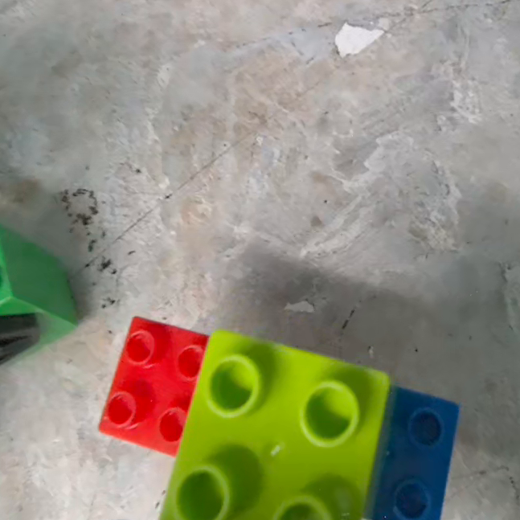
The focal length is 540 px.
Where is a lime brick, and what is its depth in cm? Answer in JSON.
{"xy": [275, 461], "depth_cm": 8.6}
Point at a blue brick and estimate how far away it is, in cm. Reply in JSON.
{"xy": [417, 461], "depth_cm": 13.9}
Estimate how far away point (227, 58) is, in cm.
25.0
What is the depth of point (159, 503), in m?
0.203
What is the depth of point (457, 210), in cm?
21.5
